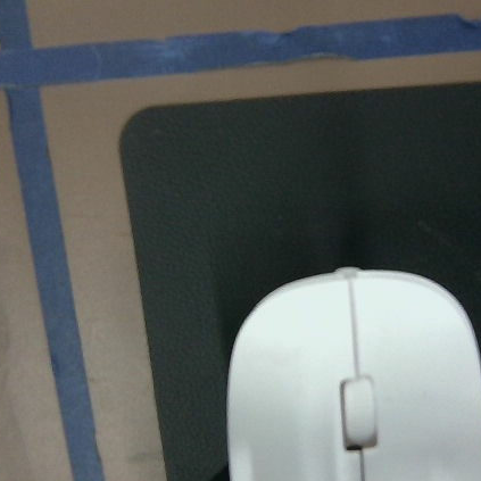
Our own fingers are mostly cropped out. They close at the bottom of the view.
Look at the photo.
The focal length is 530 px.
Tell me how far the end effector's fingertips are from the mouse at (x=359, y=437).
about 4.9 centimeters

